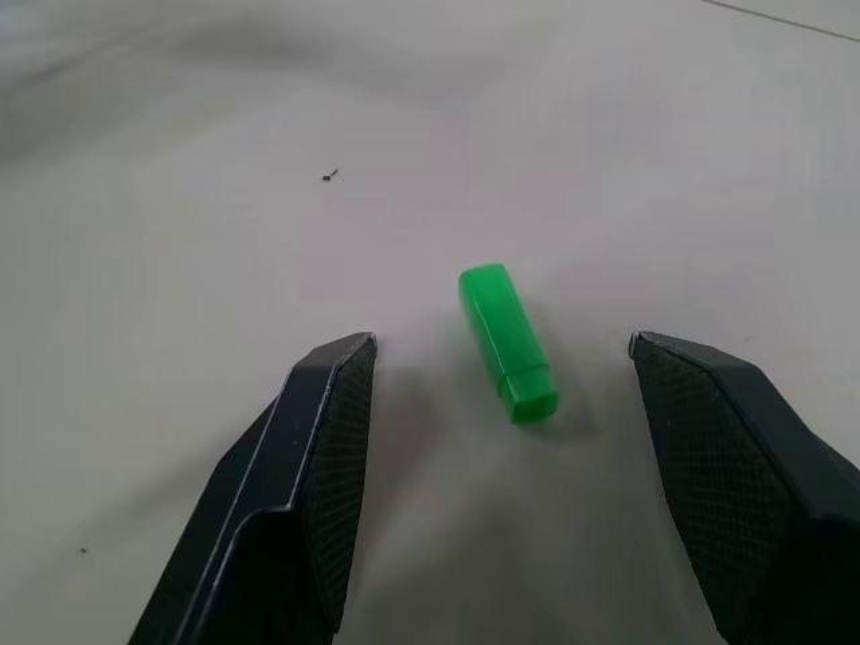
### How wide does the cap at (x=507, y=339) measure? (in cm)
Around 1 cm, I'd say.

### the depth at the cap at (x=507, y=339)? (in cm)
Roughly 10 cm.

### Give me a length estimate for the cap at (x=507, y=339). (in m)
I'd say 0.03 m.

